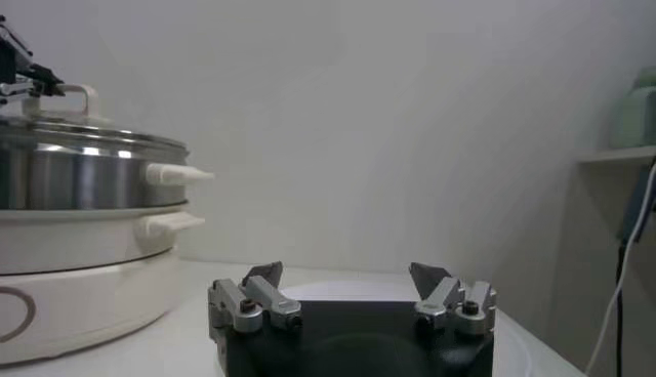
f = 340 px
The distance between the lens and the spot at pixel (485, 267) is 751 mm.
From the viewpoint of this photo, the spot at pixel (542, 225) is 749 mm away.
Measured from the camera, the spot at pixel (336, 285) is 544 mm away.
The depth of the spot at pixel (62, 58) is 725 mm.
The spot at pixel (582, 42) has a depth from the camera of 729 mm.
